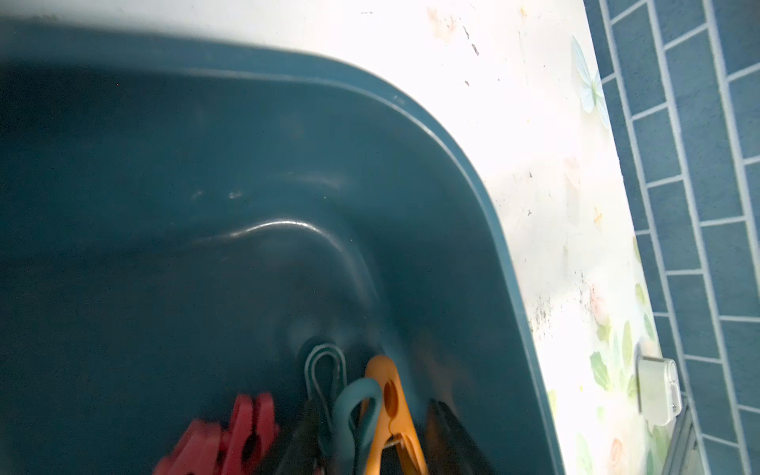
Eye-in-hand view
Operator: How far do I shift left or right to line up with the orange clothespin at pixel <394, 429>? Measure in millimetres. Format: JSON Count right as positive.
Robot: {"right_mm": 6}
